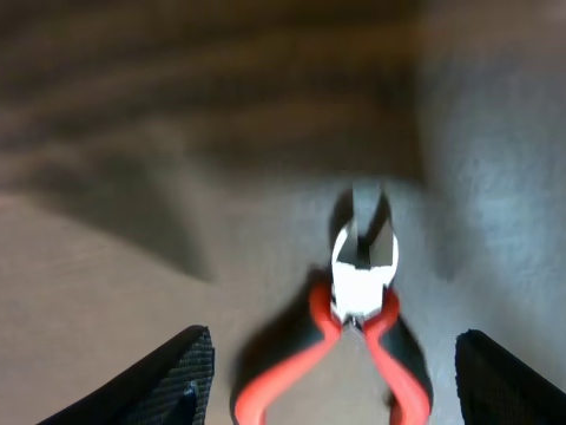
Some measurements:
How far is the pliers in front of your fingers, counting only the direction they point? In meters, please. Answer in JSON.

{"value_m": 0.01}

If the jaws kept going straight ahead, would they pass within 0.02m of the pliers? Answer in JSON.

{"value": true}

